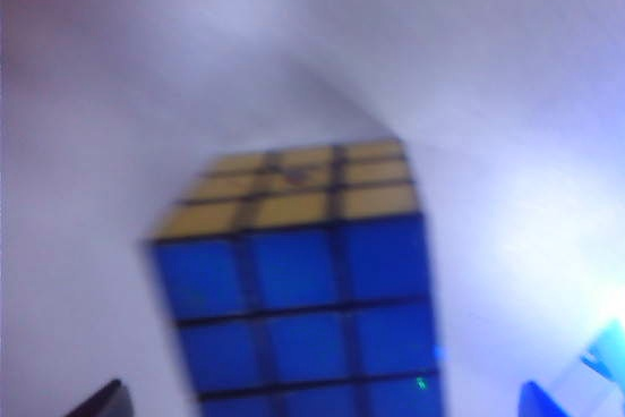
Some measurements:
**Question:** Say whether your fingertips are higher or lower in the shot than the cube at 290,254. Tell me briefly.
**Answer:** In the shot, the fingertips appear lower than the cube at 290,254.

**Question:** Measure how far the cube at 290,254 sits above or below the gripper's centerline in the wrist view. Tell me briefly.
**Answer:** You need 1.6 cm up.

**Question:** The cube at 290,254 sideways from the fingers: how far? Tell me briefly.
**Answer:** 0.7 cm to the left.

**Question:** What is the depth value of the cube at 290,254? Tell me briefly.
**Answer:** It's roughly 10.3 cm from the lens.

